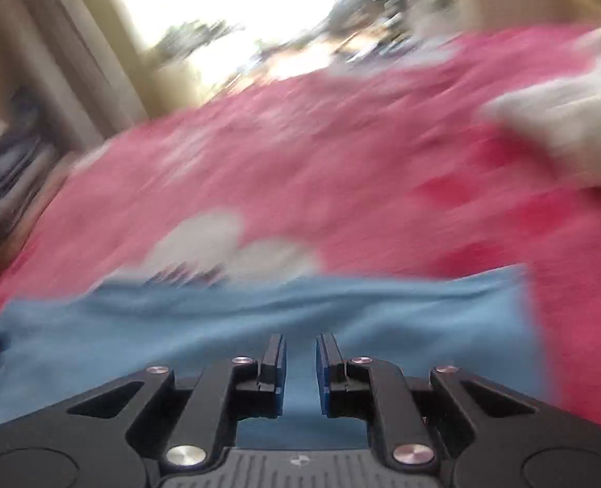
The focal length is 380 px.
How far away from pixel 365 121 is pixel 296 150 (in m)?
0.079

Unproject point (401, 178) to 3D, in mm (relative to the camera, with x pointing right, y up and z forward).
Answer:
(81, 53, 302)

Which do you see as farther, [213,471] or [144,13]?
[144,13]

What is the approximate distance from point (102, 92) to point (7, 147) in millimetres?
1126

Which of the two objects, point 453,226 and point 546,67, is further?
point 546,67

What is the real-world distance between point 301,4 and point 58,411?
2.665 m

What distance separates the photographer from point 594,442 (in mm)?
48

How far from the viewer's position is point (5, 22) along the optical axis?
1.026 m

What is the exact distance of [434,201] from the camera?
0.270 meters

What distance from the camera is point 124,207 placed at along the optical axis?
43.9 centimetres

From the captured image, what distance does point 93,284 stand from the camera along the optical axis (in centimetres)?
33.6

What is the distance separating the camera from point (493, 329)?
0.522ft

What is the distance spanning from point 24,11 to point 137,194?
143.9 cm

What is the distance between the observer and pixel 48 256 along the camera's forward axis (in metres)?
0.433

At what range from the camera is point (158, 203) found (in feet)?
1.350

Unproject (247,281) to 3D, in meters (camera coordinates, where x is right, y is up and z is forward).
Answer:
(-0.036, -0.026, 0.265)

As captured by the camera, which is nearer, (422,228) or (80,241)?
(422,228)

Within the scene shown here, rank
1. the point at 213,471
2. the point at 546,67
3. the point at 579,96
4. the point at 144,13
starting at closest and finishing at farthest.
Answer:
the point at 213,471 < the point at 579,96 < the point at 546,67 < the point at 144,13

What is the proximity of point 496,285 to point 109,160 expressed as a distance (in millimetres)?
621

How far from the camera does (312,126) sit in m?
0.420

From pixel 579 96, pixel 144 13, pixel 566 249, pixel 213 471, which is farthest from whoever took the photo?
pixel 144 13

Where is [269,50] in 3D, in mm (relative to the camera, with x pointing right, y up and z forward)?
(-225, 1391, 2560)

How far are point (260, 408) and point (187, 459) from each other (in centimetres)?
4.0
